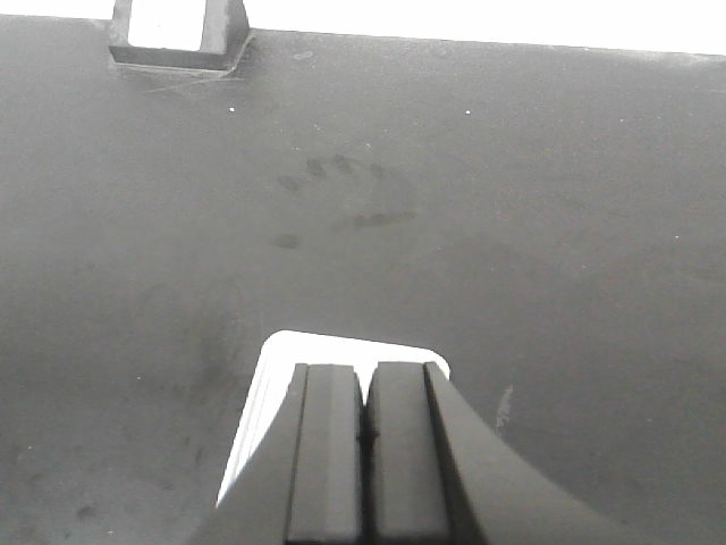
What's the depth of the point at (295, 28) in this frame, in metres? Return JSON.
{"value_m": 0.719}
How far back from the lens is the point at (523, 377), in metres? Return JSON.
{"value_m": 0.430}
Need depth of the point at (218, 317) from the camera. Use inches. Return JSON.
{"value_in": 18.5}
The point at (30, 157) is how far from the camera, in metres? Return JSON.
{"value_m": 0.601}
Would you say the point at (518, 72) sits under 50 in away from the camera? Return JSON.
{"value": true}
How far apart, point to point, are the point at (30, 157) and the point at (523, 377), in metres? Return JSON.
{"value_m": 0.544}
